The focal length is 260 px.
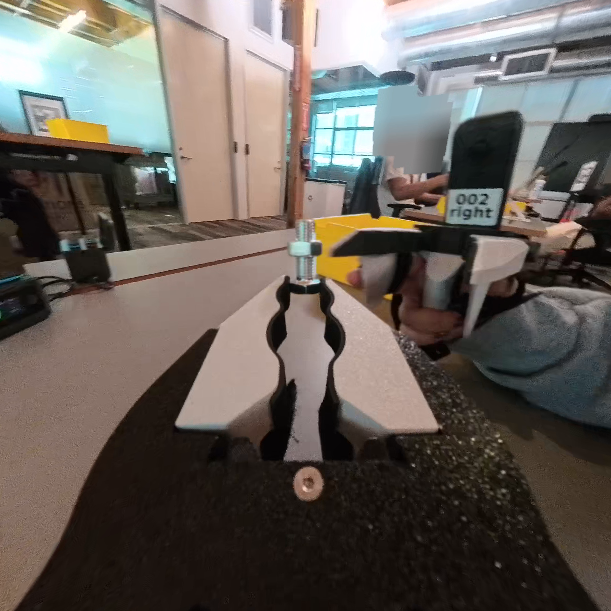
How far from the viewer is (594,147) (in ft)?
12.220

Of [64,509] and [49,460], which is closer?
[64,509]

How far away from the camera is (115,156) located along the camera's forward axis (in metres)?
1.404

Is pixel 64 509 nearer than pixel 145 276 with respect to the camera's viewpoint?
Yes

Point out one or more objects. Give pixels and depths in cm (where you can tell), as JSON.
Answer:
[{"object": "bin", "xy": [348, 229]}, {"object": "bolt", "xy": [305, 254], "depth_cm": 13.2}, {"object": "bench", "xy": [138, 330], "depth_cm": 28.7}]

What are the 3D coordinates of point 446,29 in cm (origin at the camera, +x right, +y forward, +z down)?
(214.0, 387.8, -418.1)

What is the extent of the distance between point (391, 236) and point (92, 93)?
4.129 metres

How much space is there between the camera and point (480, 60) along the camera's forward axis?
4.784m

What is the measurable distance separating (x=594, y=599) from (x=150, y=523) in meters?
0.212

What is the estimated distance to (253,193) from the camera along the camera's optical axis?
185.72 inches

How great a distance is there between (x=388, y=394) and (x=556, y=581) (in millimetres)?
40

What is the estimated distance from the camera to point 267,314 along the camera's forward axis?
0.337 ft

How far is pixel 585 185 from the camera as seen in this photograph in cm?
276.6

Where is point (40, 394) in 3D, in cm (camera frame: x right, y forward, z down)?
(-20.8, 20.1, 7.0)

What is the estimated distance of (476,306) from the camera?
0.141 metres

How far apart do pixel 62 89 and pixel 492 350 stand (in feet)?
13.580

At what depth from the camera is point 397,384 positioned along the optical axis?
0.244ft

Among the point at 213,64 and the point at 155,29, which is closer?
the point at 155,29
